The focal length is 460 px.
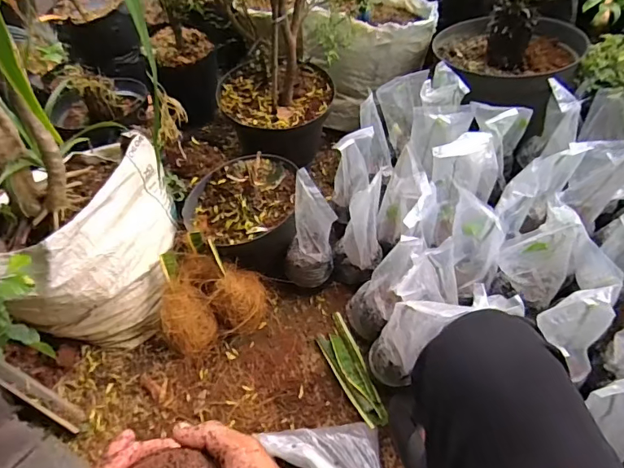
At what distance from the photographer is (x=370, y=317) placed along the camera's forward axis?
78.2cm

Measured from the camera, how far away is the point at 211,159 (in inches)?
38.95

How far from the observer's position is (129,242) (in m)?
0.79

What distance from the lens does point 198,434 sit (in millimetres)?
311

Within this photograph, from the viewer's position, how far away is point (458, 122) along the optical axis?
0.83 m

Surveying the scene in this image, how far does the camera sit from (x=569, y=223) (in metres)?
0.68

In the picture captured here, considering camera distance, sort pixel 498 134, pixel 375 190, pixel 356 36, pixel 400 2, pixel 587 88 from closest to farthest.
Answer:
pixel 375 190 < pixel 498 134 < pixel 587 88 < pixel 356 36 < pixel 400 2

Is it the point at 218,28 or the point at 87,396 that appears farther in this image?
the point at 218,28

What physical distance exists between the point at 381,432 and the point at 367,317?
0.18m

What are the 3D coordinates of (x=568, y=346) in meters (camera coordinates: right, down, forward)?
(0.369, 0.161, 0.658)

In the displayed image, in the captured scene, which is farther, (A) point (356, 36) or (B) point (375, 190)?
(A) point (356, 36)

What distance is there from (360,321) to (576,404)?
0.47 m

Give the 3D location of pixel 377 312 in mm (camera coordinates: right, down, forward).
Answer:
(110, 132, 772)

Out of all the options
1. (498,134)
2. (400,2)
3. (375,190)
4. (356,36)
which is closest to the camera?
(375,190)

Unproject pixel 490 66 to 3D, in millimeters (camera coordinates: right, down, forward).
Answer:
(433, -405, 1100)

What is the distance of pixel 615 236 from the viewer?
73.1cm

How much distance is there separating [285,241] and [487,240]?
356 millimetres

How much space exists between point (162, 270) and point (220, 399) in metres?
0.25

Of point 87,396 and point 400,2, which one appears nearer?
point 87,396

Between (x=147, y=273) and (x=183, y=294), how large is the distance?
0.08m

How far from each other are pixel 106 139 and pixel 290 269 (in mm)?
516

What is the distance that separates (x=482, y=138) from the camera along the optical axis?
0.82 meters

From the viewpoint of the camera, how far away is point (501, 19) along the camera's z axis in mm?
1022
